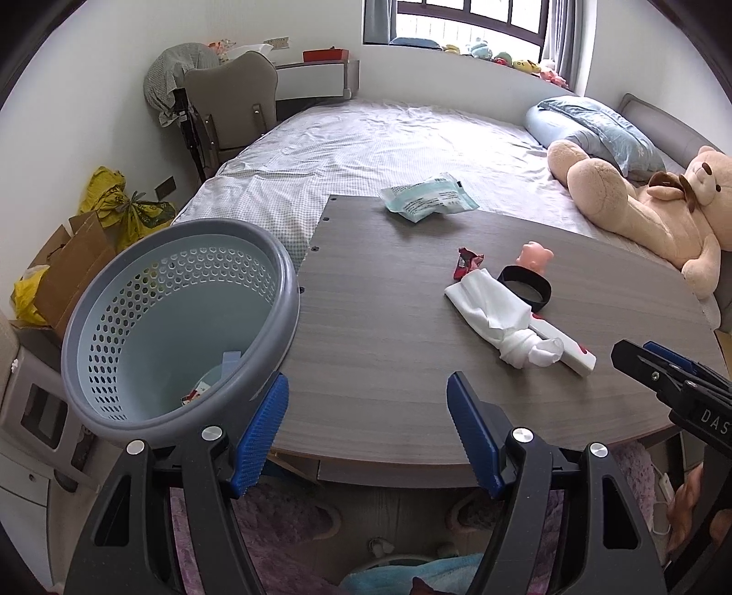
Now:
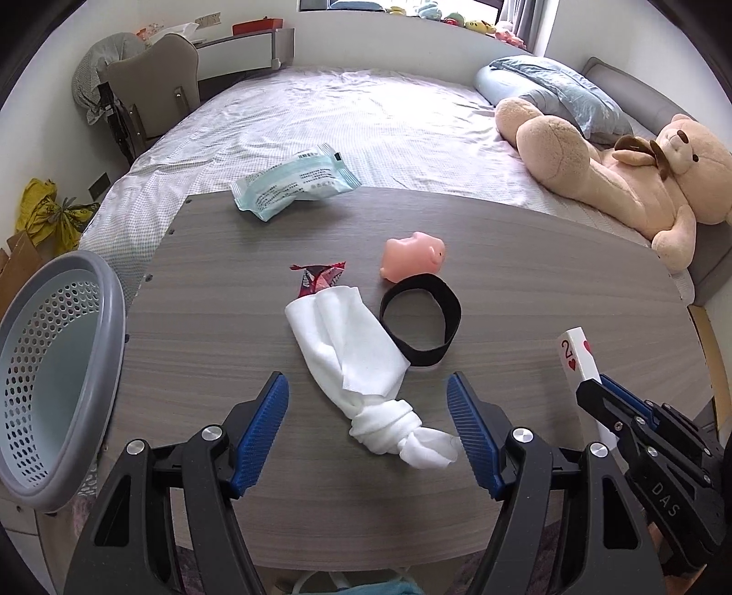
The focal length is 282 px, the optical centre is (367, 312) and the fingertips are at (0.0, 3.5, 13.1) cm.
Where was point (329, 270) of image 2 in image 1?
[476, 258]
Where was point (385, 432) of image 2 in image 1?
[520, 348]
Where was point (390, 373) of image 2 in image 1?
[517, 315]
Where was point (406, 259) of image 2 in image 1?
[532, 257]
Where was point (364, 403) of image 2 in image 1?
[504, 335]
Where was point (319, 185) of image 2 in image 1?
[453, 202]
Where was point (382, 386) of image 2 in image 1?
[514, 322]
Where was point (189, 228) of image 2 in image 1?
[343, 218]
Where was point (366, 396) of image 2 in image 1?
[505, 330]
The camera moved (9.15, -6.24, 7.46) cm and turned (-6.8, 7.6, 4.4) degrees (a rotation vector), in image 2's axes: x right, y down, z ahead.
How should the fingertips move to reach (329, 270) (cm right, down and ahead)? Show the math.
Match in image 1: (476, 258)
Lens distortion: too large to triangulate
Estimated depth ≈ 18.6 cm
Right of the camera = (x - centre x) * depth / focal length = (329 - 367) * 18.6 / 282 = -2.5 cm
Down from the camera = (y - centre y) * depth / focal length = (270 - 312) * 18.6 / 282 = -2.8 cm
Offset = (right, down, depth) - fingertips = (-2.5, -2.8, 18.6) - (0.0, 3.5, 13.1) = (-2.5, -6.3, 5.5) cm
Is that point where the fingertips would close? no
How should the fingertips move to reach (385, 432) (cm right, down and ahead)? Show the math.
Match in image 1: (520, 348)
Lens distortion: significant, but it mostly cancels in the depth
Corrected for the turn = (520, 348) rotated by (6.8, -7.6, -4.4) degrees = (475, 304)
Parallax in y = 304 - 432 = -128 px
Pixels from centre = 304 - 312 = -8 px
Depth = (focal length * move down - pixels from centre * move ahead) / parallax = (282 * (-6.24) - (-8) * 7.46) / (-128) = (-1759.68 - (-59.68)) / (-128) = -1700 / (-128) = 13.3 cm
Right of the camera ≈ 0.9 cm
Down from the camera ≈ 6.1 cm
Offset = (right, down, depth) - fingertips = (0.9, 6.1, 13.3) - (0.0, 3.5, 13.1) = (0.9, 2.6, 0.2) cm
Is that point where the fingertips would close? no
